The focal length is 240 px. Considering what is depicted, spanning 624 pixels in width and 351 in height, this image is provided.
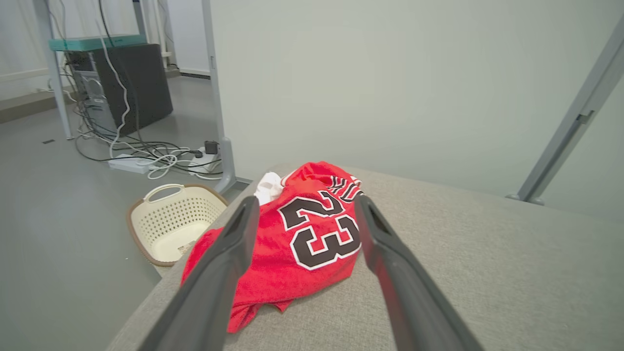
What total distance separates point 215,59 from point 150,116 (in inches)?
45.48

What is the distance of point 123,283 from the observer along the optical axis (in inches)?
24.86

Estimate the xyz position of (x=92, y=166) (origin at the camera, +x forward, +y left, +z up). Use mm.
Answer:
(1103, 1049, 96)

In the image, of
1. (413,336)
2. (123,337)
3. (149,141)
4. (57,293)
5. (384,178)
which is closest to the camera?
(413,336)

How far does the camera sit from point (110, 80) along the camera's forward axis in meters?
1.225

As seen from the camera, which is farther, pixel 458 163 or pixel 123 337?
pixel 458 163

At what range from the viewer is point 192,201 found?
78.4 centimetres

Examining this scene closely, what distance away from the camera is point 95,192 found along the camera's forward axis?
3.093 ft

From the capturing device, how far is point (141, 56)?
1376mm

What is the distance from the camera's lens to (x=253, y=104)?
0.776 m

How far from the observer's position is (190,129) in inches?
62.54

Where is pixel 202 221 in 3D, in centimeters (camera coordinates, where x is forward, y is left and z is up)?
(81.7, 37.6, -11.9)

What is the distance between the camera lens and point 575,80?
51.8 cm

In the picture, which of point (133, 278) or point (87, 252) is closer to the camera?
point (133, 278)

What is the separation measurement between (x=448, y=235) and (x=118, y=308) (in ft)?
2.471

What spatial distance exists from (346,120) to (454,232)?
18.87 inches

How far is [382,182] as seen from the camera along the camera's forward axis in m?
0.447

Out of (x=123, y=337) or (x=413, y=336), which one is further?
(x=123, y=337)

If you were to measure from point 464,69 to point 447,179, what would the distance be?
30.7cm

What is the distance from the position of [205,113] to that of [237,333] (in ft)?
6.382

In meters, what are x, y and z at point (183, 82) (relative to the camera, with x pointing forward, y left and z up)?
(2.708, 1.483, 1.195)

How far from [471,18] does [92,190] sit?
139.8cm

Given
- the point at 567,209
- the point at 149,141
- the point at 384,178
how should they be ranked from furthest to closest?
the point at 149,141 > the point at 567,209 > the point at 384,178
